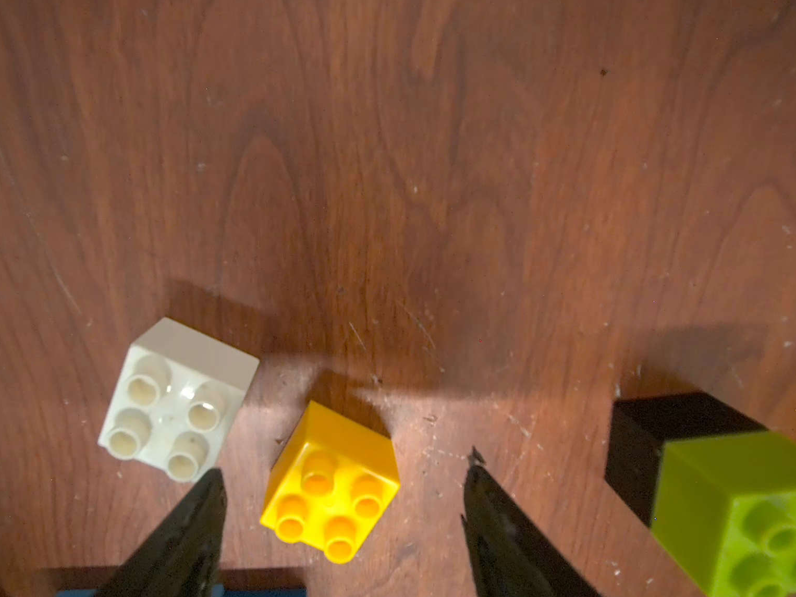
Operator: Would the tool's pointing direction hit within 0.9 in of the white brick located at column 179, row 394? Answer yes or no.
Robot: no
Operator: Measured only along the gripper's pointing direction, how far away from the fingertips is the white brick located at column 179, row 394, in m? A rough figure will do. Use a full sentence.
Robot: The approach depth from the fingertips to the white brick located at column 179, row 394 is about 0.01 m.
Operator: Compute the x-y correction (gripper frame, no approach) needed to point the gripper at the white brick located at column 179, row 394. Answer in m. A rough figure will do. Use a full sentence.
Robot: In the gripper frame, pointing the fingers straight at the white brick located at column 179, row 394 calls for a shift of 0.05 m left and 0.02 m up.
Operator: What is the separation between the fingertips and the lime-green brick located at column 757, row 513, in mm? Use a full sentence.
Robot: From the fingertips, the distance to the lime-green brick located at column 757, row 513 comes to 97 mm.
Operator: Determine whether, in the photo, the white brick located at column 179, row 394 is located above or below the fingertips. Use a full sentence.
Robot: The white brick located at column 179, row 394 appears above the fingertips in the photo.
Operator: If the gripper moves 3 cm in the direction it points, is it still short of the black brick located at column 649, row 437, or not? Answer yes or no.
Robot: no
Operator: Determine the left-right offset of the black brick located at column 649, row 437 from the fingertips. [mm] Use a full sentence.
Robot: The lateral move that lines the hand up with the black brick located at column 649, row 437 is 89 mm right.
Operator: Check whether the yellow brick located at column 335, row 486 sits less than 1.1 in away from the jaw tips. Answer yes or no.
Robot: yes
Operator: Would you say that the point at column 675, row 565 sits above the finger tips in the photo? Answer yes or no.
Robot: No.
